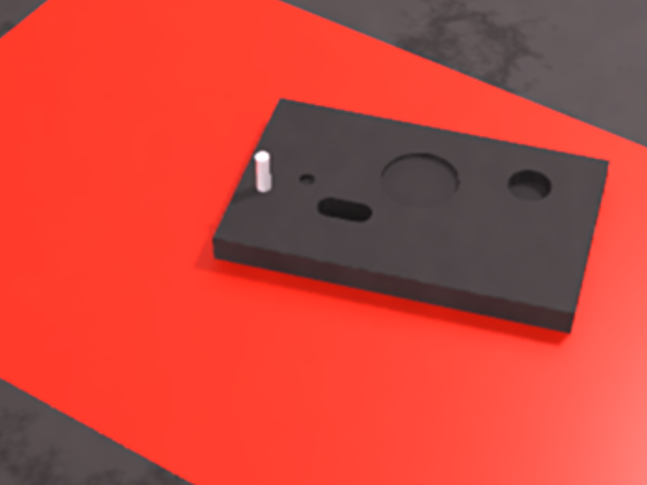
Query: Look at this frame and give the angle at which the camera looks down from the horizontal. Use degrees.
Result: About 47 deg
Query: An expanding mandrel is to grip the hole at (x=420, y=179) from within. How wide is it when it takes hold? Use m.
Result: About 0.04 m
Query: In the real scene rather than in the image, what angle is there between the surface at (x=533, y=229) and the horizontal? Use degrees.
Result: About 0 deg
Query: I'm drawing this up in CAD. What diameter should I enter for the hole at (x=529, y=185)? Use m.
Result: About 0.02 m
